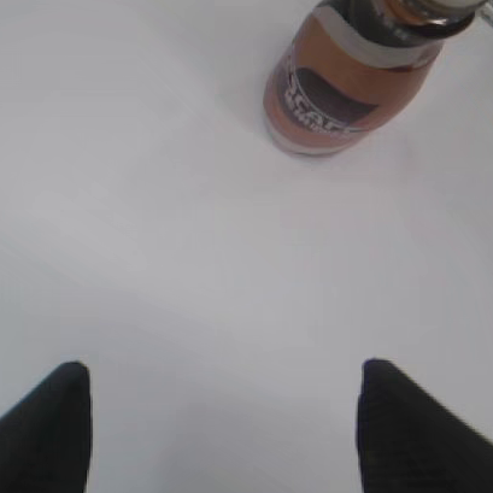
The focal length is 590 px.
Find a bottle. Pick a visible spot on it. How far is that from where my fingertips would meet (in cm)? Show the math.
Where the fingertips would meet: at (226, 404), depth ≈ 12.0 cm
Bottle: at (361, 57), depth ≈ 21.4 cm
Ahead = object depth - fingertip depth = 21.4 - 12.0 = 9.4 cm
Right of the fingertips ≈ 5.0 cm
Down from the fingertips ≈ -10.0 cm
Straight-line distance = √(ahead² + right² + down²) = √(9.4² + 5.0² + (-10.0)²) = 14.6 cm
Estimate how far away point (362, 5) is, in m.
0.202
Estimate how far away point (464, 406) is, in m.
0.318
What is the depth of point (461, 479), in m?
0.078
